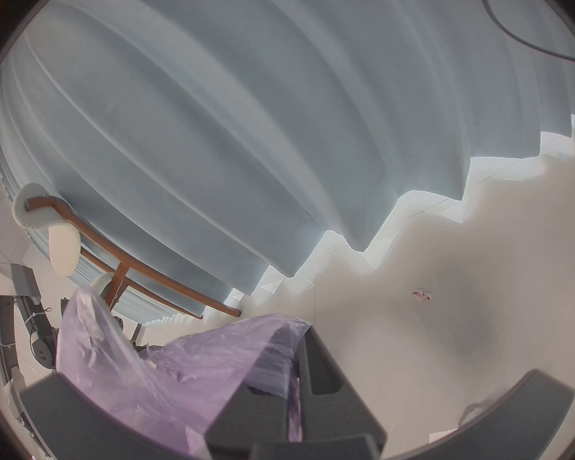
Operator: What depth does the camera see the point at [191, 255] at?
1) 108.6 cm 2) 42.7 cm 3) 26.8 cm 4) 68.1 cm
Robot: 2)
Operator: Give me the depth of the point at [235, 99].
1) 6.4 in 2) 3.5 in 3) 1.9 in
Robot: 1)
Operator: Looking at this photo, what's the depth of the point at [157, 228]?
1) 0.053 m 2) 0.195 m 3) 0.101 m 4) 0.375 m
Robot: 4)
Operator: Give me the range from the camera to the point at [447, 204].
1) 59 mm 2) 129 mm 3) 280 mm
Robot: 3)
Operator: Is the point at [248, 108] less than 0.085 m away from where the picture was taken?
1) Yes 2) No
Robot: 2)
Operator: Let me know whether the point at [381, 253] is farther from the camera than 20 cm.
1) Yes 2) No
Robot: 1)
